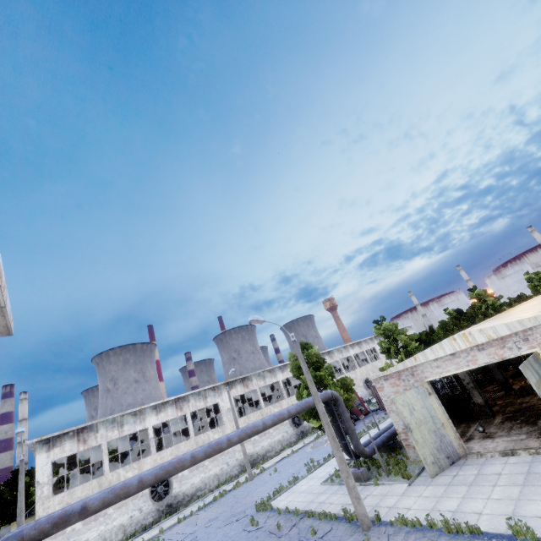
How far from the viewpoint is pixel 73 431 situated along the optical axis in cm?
2488

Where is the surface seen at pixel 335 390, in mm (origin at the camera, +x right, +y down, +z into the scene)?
(4961, 9175, 20750)

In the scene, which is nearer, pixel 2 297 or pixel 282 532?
pixel 2 297

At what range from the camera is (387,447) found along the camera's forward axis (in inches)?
773

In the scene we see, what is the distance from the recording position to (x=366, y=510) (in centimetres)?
1198

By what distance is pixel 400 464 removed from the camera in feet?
54.9

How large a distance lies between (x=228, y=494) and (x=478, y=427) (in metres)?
21.6

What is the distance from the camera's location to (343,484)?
676 inches

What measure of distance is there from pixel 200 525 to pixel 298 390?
12161 mm

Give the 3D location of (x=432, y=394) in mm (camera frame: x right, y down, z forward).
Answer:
(9393, 7186, 15695)

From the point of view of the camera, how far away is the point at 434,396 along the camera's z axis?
15.7 metres

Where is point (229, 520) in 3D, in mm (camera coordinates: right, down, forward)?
(-2851, 17372, 18812)

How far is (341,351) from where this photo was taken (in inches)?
1965

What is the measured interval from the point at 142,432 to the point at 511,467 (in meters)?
43.5

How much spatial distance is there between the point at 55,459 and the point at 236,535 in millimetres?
18021

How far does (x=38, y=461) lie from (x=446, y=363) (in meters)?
32.3

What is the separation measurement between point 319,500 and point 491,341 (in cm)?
1347

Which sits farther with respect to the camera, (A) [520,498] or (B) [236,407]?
(B) [236,407]

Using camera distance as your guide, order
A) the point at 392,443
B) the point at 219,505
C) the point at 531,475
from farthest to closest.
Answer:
the point at 219,505 > the point at 392,443 > the point at 531,475

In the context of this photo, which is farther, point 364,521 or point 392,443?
point 392,443

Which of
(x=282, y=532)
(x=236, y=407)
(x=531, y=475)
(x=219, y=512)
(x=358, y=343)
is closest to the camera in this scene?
(x=531, y=475)

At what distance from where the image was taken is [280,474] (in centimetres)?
2477

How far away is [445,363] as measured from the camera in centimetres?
1528
